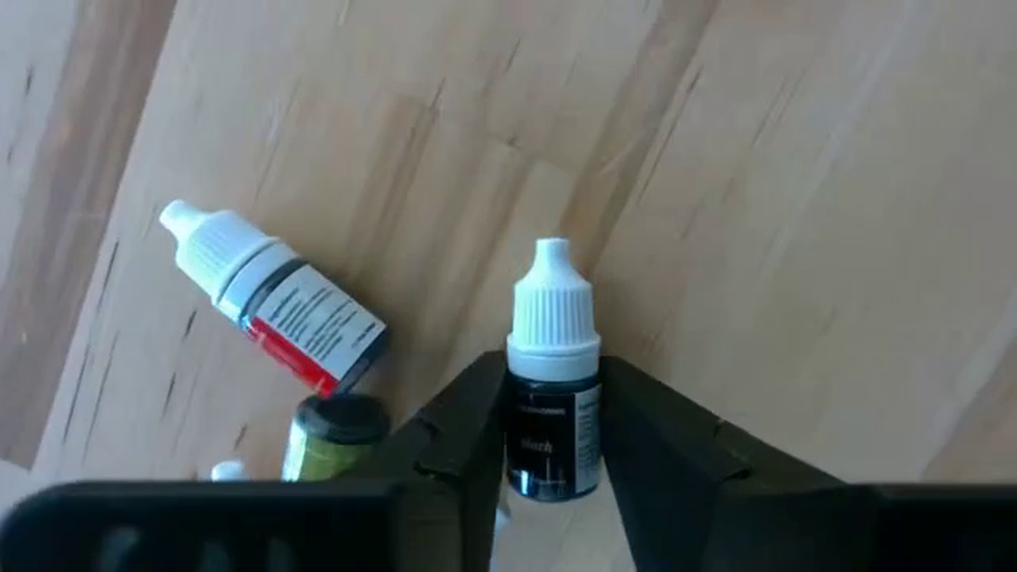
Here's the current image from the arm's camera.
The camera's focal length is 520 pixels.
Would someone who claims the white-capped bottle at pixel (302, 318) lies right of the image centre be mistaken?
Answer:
Yes
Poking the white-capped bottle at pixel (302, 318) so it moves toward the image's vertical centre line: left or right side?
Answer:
Left
